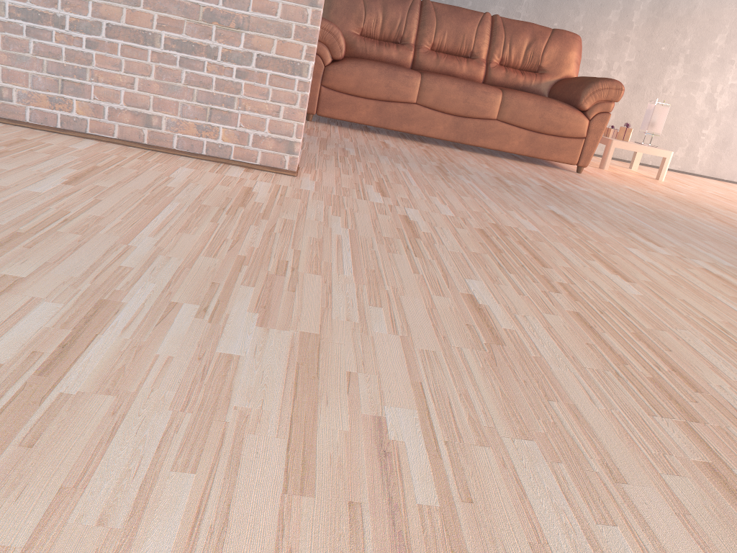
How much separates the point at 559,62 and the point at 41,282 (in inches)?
180

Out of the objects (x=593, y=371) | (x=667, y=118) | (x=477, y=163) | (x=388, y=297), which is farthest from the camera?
(x=667, y=118)

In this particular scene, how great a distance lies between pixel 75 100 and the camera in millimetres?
2306

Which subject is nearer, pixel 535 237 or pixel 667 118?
pixel 535 237

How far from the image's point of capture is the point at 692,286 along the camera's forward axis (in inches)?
80.2

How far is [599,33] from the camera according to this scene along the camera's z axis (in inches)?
229

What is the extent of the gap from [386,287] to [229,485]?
31.1 inches

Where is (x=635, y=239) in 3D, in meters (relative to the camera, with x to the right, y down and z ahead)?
(1.08, -0.15, 2.59)

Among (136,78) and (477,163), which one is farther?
(477,163)

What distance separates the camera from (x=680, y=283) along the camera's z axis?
6.70 feet

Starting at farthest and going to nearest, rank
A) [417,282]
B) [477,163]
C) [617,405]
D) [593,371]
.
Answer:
[477,163]
[417,282]
[593,371]
[617,405]

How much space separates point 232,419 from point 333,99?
3613mm

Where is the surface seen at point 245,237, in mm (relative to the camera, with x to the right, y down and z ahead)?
(-310, -97, 1600)

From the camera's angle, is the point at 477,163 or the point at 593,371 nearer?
the point at 593,371

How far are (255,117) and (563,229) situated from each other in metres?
1.26

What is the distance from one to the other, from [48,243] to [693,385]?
1335 mm

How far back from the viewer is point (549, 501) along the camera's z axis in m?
0.82

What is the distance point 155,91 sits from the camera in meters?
2.31

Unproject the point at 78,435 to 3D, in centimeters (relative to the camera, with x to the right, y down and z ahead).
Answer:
(-34, 19, 76)

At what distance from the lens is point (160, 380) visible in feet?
2.97

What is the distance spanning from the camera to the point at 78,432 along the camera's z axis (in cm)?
76

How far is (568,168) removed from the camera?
184 inches

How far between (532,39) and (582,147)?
1030mm
